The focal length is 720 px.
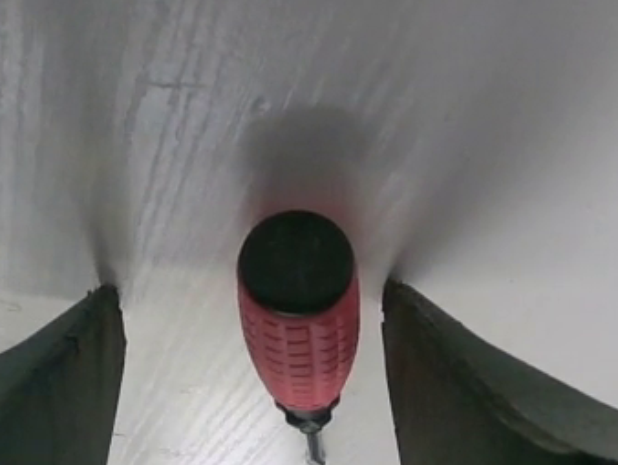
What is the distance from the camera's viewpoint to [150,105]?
0.343 ft

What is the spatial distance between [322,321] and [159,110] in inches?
1.74

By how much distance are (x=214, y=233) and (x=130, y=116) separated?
34 millimetres

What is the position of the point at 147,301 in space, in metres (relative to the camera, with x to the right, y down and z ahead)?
(-0.035, 0.015, 0.153)

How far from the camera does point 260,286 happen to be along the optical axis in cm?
11.8

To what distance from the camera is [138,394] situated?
19.4 cm

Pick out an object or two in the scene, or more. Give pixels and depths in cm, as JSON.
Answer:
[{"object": "red-handled screwdriver", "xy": [300, 315], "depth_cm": 11.9}]

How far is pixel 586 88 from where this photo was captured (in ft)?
0.355

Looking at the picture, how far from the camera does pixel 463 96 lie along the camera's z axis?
0.353ft

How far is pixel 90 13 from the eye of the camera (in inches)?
3.55

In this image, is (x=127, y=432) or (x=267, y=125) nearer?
(x=267, y=125)

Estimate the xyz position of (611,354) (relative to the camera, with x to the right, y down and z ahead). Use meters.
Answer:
(0.079, 0.032, 0.193)

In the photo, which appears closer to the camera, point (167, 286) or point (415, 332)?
point (415, 332)

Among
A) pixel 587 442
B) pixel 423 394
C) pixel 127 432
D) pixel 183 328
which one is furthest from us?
pixel 127 432

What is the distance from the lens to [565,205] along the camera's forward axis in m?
0.134

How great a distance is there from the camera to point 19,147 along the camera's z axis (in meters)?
0.110

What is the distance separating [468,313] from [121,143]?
0.093 metres
